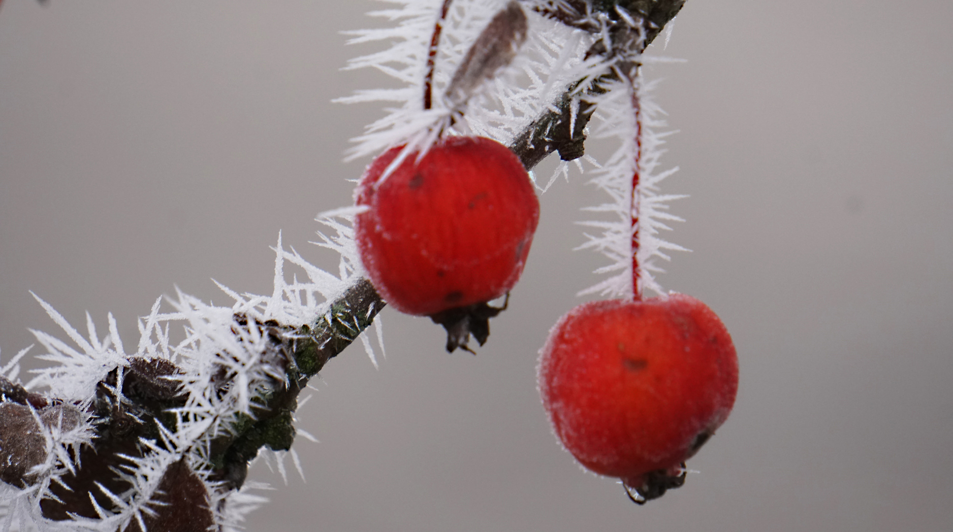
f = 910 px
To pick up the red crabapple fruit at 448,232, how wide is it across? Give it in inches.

I'd estimate 0.5 in.

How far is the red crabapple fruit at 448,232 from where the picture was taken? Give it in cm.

Looks like 7.0 cm.

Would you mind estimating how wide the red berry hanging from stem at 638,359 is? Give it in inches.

About 0.6 in, judging by the image.

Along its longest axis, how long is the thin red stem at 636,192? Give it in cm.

2.1 cm end to end.

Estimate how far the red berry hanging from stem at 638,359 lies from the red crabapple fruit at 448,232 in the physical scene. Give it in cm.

About 1.9 cm.

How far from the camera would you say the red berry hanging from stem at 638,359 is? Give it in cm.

7.6 cm, roughly.

